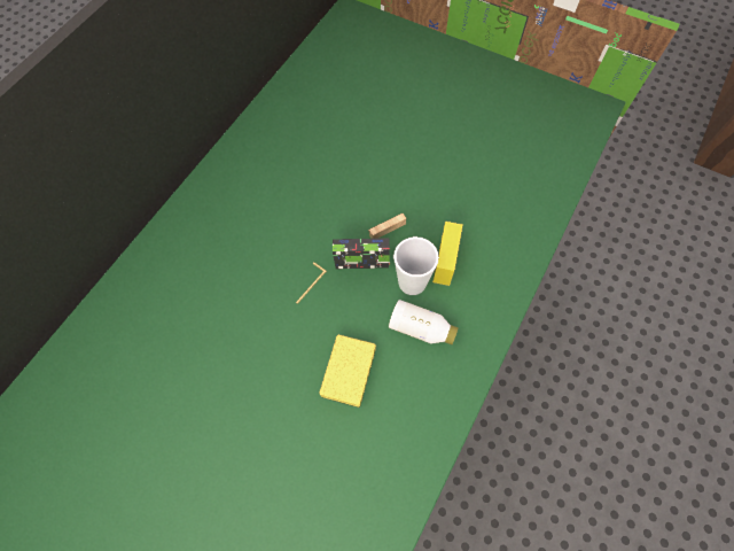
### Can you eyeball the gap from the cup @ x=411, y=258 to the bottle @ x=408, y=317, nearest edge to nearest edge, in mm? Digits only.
23

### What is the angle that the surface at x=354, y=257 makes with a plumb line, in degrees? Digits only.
0

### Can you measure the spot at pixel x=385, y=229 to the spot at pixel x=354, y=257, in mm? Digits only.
92

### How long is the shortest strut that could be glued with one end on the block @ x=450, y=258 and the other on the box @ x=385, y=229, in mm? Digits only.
72

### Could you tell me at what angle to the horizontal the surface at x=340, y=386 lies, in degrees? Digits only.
0

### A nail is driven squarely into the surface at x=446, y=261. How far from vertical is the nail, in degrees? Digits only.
0

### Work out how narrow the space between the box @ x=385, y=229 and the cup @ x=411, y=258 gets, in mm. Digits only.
80

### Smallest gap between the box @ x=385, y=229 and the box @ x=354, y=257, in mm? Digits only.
32

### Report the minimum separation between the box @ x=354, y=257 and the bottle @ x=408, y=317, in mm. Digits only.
74

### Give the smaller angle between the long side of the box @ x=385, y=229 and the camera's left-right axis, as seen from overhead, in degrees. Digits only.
29

